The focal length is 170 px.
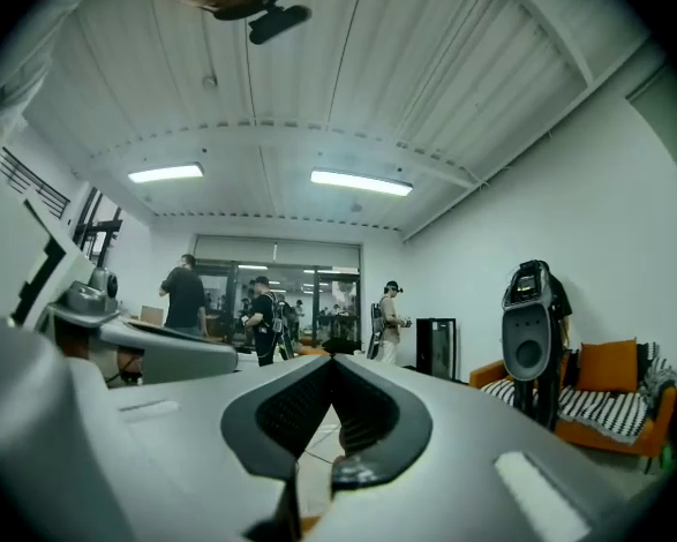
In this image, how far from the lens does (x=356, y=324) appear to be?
3231mm

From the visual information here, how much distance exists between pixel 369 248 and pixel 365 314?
1.250m

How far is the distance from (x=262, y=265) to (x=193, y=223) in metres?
1.668

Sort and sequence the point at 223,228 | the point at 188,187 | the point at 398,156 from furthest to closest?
the point at 223,228 > the point at 188,187 > the point at 398,156

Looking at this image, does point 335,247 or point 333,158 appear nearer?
point 333,158

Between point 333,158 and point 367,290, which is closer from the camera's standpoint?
point 333,158

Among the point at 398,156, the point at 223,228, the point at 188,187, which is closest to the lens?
the point at 398,156

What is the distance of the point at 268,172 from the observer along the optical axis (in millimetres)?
1946

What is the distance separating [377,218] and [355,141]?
5.676 feet

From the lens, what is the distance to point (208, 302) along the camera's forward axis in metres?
2.869

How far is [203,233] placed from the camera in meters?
2.843

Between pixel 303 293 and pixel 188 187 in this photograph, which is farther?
pixel 303 293

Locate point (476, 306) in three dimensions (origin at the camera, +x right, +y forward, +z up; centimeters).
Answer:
(173.4, 185.0, -44.6)

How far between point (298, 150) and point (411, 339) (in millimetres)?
3441

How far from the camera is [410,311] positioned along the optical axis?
314.7cm

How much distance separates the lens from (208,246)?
2.978 meters

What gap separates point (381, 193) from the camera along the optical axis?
2.355 meters

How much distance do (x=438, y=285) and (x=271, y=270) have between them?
2935 mm

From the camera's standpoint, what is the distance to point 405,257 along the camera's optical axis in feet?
11.203

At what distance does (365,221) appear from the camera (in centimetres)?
321.3

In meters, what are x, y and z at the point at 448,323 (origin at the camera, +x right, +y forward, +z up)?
(1.502, 2.133, -0.723)

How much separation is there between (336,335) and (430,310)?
1713 mm

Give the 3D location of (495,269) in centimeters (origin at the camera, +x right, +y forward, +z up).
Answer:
(180.1, 162.2, 1.2)
